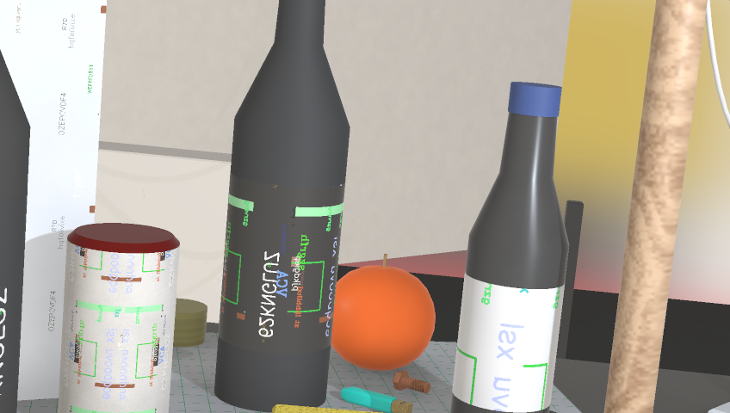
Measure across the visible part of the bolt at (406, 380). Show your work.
Real size ≈ 2.5 cm
Edge pixels: (393, 379), (429, 383)
Size in pixels = √((429 − 393)² + (383 − 379)²) = 36 px
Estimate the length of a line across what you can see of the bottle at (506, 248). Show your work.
Real size ≈ 5.8 cm
Edge pixels: (468, 245), (567, 255)
Size in pixels = √((567 − 468)² + (255 − 245)²) = 100 px
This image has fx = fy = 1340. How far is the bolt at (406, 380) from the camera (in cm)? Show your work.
Depth = focal length × real size ÷ size in pixels = 1340 × 2.5 ÷ 36 = 93.1 cm
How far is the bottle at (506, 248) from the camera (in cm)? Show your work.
Depth = focal length × real size ÷ size in pixels = 1340 × 5.8 ÷ 100 = 77.7 cm
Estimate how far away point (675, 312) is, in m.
5.13
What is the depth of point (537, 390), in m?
0.79
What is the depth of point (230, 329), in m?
0.88
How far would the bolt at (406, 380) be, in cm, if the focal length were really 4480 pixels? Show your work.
Depth = focal length × real size ÷ size in pixels = 4480 × 2.5 ÷ 36 = 311.1 cm
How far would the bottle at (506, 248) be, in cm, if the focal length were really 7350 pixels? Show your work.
Depth = focal length × real size ÷ size in pixels = 7350 × 5.8 ÷ 100 = 426.3 cm
